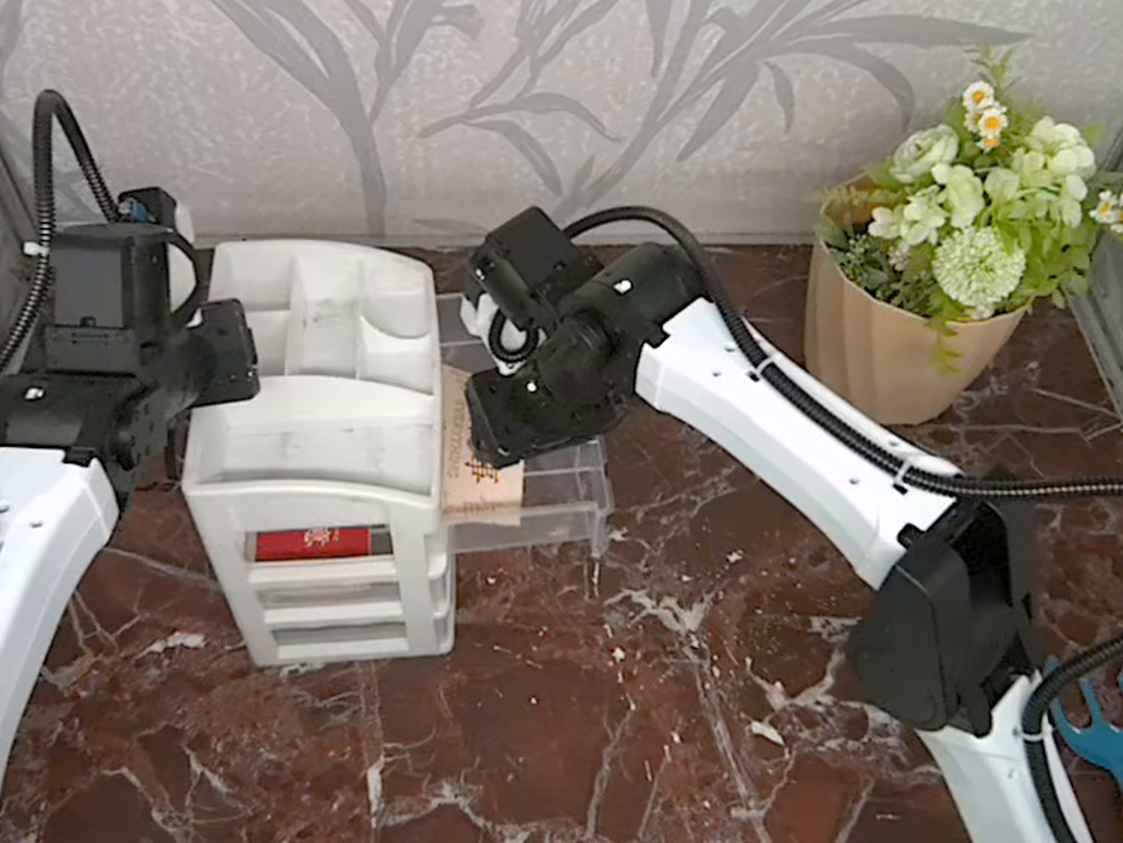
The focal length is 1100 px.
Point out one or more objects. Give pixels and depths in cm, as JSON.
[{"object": "white plastic drawer organizer", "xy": [318, 492], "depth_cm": 74.2}, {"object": "potted white flower plant", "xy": [976, 218], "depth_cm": 84.8}, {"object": "red item in lower drawer", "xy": [294, 543], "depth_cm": 90.5}]
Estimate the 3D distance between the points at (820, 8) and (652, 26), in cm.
16.0
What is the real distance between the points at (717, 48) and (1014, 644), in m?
0.677
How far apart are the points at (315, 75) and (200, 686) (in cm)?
59.0
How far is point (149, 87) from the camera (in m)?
1.116
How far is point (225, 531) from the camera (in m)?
0.765
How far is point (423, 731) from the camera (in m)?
0.888
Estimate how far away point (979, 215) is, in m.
0.847
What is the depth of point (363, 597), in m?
0.874
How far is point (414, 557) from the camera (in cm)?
80.3
